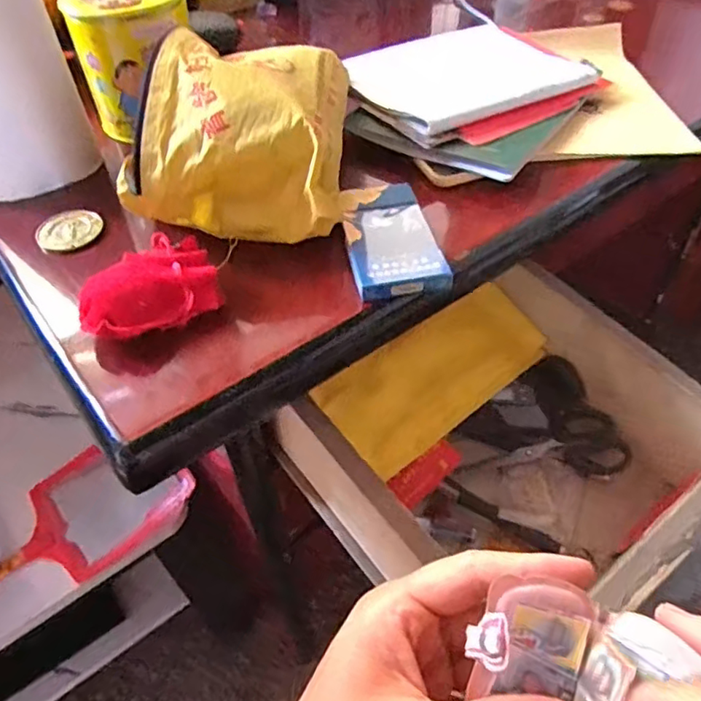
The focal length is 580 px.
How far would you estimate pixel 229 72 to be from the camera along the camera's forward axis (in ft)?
1.139

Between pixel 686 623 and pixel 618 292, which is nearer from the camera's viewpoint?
pixel 686 623

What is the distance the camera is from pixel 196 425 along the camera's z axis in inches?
11.98

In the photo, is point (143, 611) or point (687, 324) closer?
point (143, 611)

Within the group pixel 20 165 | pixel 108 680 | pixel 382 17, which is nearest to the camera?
pixel 20 165

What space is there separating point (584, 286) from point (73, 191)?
0.941m

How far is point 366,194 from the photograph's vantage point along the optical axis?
400 mm

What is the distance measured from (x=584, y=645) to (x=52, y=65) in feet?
1.537

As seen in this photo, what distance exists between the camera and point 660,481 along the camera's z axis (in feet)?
1.556

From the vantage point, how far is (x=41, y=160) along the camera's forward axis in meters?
0.428

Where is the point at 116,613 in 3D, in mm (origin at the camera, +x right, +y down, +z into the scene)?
(-332, 372, 825)

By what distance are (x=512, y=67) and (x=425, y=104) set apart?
102 millimetres

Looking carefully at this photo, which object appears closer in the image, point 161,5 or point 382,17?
point 161,5

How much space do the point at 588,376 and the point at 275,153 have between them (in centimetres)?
33.1

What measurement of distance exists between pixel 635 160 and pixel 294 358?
12.56 inches

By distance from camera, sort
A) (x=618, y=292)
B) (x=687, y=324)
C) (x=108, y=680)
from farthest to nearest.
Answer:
(x=687, y=324)
(x=618, y=292)
(x=108, y=680)

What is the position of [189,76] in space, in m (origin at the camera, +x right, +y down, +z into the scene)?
(-0.097, -0.165, 0.349)

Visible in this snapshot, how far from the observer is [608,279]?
1088 mm

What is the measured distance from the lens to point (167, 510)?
1.996 ft

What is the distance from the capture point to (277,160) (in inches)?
13.67

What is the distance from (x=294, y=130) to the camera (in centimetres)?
33.9

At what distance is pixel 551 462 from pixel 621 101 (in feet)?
1.048

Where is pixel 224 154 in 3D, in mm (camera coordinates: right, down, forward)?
(-73, -114, 338)
